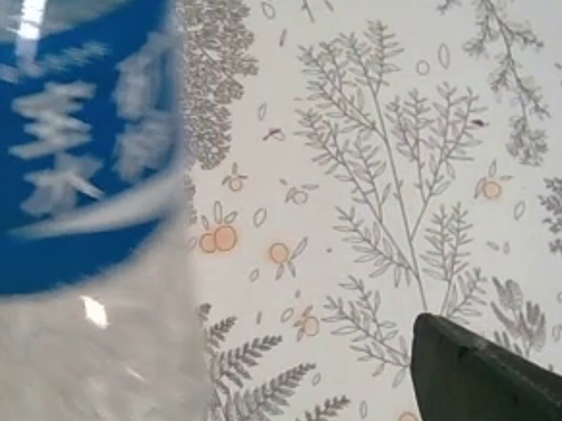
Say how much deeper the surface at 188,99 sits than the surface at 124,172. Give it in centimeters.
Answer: ~23.3 cm
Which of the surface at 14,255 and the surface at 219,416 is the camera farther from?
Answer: the surface at 219,416
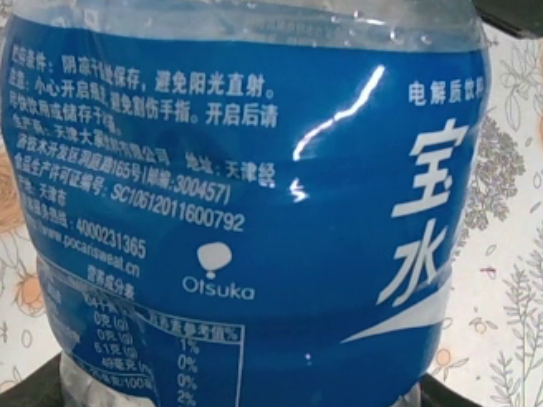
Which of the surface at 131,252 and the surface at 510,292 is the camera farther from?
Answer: the surface at 510,292
